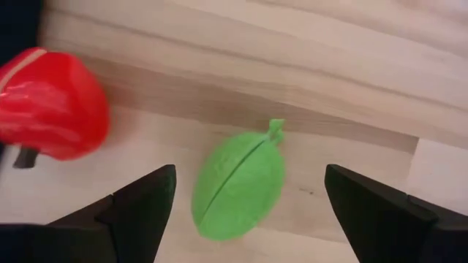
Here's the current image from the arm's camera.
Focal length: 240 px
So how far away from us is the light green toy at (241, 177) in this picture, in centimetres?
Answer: It's about 13.1 centimeters away.
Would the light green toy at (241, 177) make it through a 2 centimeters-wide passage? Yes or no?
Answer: no
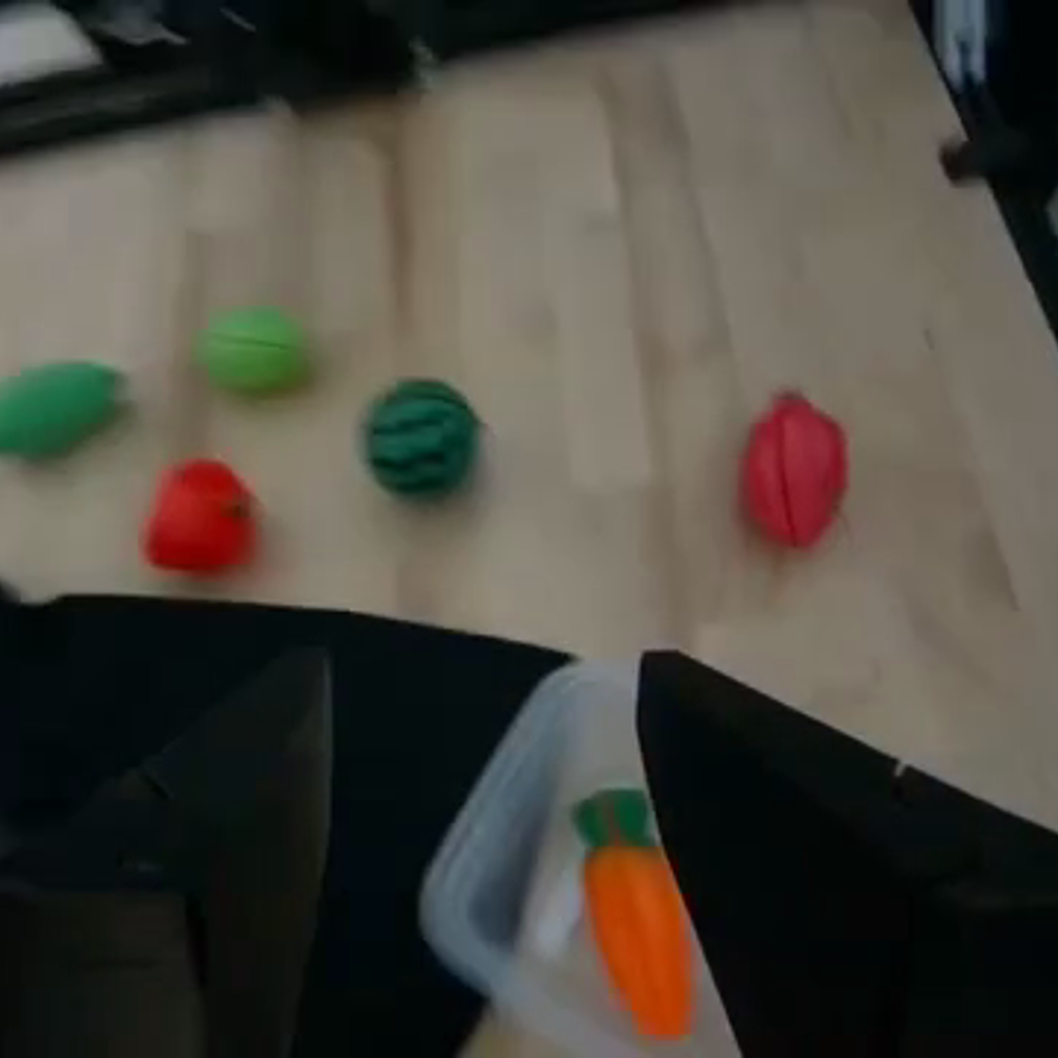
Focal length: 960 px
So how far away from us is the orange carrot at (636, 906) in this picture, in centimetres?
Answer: It's about 36.3 centimeters away.
